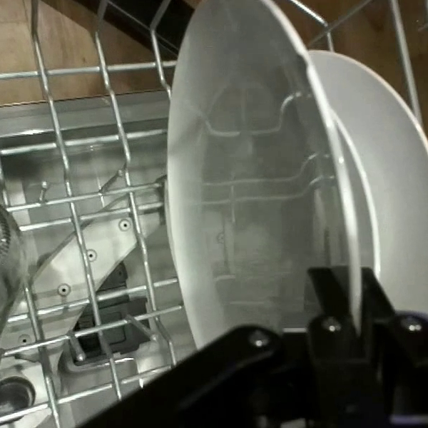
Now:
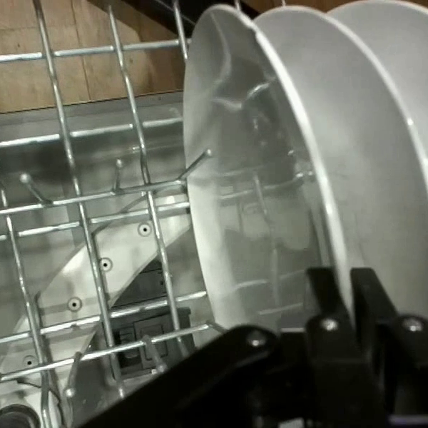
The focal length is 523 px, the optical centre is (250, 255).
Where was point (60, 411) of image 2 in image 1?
[51, 383]
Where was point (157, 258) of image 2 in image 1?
[136, 250]
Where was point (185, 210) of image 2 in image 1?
[159, 209]
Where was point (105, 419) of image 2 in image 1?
on the gripper
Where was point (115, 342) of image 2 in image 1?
[101, 322]
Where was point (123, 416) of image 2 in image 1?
on the gripper
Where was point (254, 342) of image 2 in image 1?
on the gripper
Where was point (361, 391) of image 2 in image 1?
on the gripper
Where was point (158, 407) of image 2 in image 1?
on the gripper
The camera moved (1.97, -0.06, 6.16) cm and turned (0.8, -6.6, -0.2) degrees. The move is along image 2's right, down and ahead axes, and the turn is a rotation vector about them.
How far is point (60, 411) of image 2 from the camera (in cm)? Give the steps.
Match in image 1: (51, 383)
Lens distortion: small
With the camera's turn undone = (51, 383) rotated by (-0.8, 6.6, 0.2) degrees = (116, 385)
Parallax in x = 116 − 60 = 56 px
Pixels from centre = 116 − 250 = -134 px
Depth = (focal length × move right − pixels from centre × move ahead) ÷ parallax = (523 × 1.97 − (-134) × 6.16) ÷ 56 = (1030.31 − (-825.44)) ÷ 56 = 1855.75 ÷ 56 = 33.1 cm
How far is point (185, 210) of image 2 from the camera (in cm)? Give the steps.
Match in image 1: (159, 209)
Lens distortion: small
With the camera's turn undone = (159, 209) rotated by (-0.8, 6.6, 0.2) degrees = (220, 217)
Parallax in x = 220 − 185 = 35 px
Pixels from centre = 220 − 250 = -30 px
Depth = (focal length × move right − pixels from centre × move ahead) ÷ parallax = (523 × 1.97 − (-30) × 6.16) ÷ 35 = (1030.31 − (-184.8)) ÷ 35 = 1215.11 ÷ 35 = 34.7 cm
